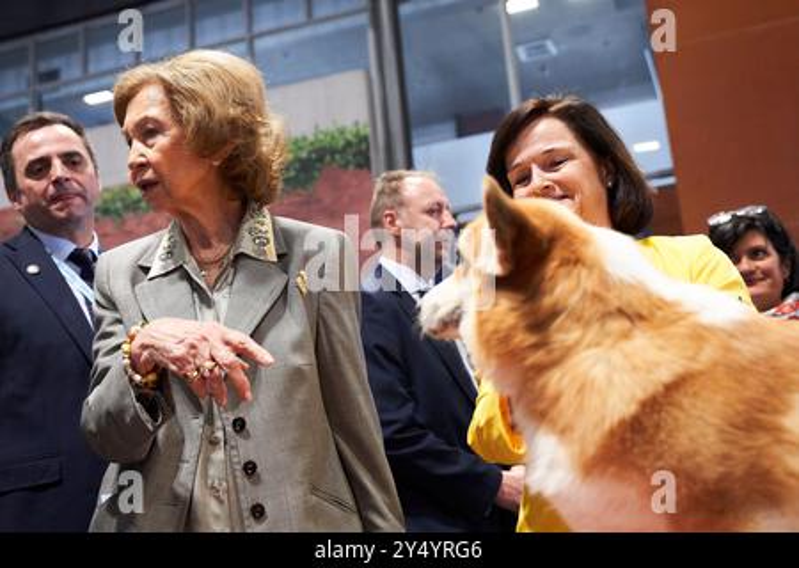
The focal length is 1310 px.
Let's figure out how wide the beige blazer is.

about 50 cm

Let's figure out how wide the elderly woman with blonde hair at (228, 329) is.

about 40 cm

Edge to edge, how wide is the woman in yellow top at (601, 199)?

about 40 cm

